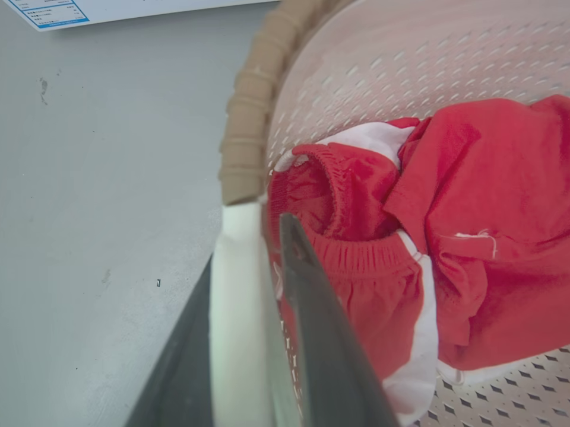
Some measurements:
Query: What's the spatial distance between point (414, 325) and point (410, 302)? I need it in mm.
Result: About 16mm, straight-line.
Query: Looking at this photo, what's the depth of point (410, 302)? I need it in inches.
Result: 7.5in, roughly.
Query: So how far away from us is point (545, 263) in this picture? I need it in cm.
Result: The depth is 21.8cm.
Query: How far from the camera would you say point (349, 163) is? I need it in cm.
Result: Close to 19.0cm.
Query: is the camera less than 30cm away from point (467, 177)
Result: yes
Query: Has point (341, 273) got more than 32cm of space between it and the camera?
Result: no
